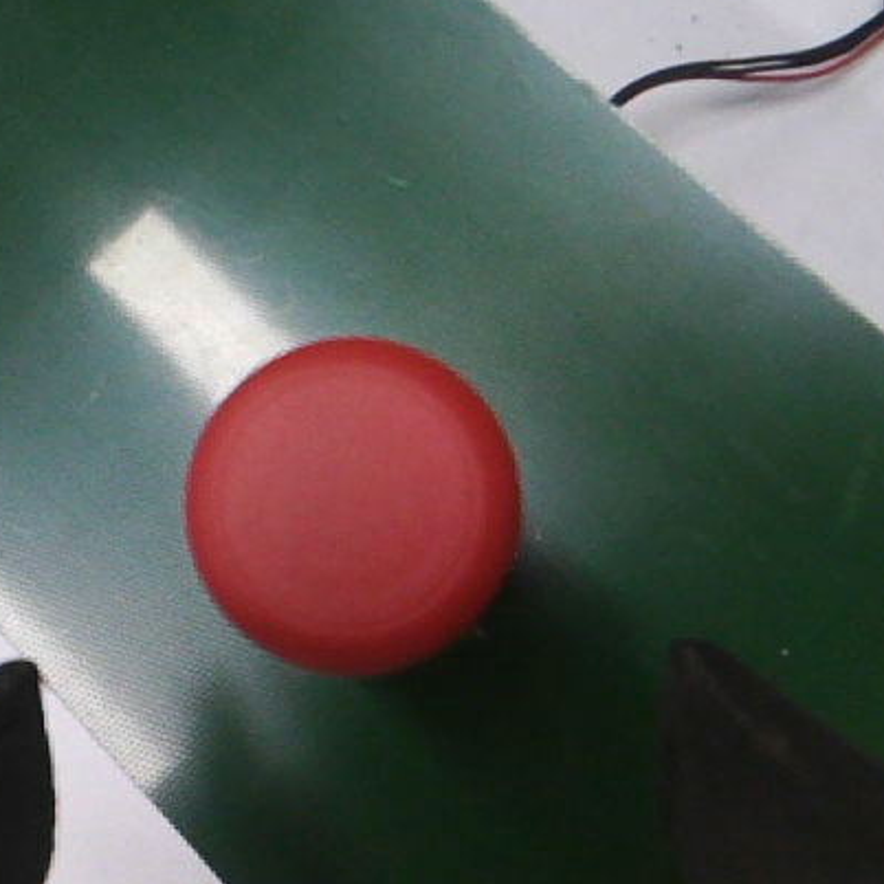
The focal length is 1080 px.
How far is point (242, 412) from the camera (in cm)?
12.2
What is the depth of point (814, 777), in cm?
8.7
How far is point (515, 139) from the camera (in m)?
0.208
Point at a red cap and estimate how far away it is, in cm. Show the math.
Position in the image: (357, 506)
Edge pixels: (244, 631), (466, 378)
Span in the image = √((466 - 244)² + (631 - 378)²) = 337 px
Physical span ≈ 3.7 cm
Distance from the camera = focal length · physical span / span in the image = 1080 · 3.7 / 337 = 11.9 cm
